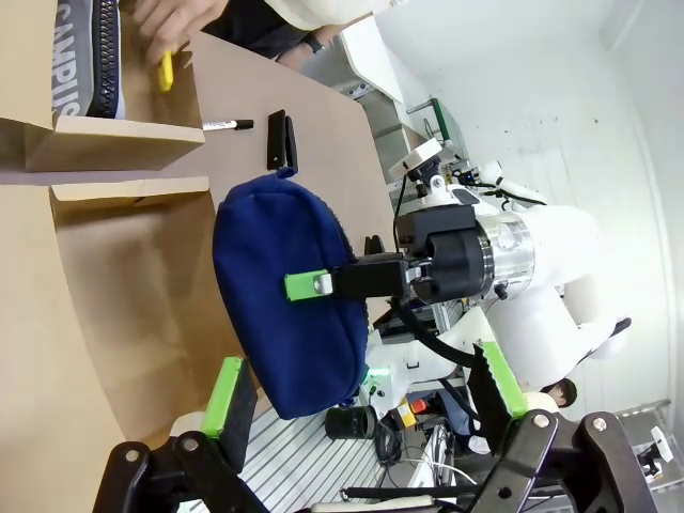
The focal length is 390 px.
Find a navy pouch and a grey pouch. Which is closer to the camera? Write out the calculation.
Navy pouch: at (276, 230), depth ≈ 32.1 cm
Grey pouch: at (87, 53), depth ≈ 26.5 cm
Comparison: 26.5 < 32.1
Closer: grey pouch
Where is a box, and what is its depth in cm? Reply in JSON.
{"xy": [160, 128], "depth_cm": 34.2}
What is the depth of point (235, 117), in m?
0.59
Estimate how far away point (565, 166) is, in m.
3.06
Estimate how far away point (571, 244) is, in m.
0.36
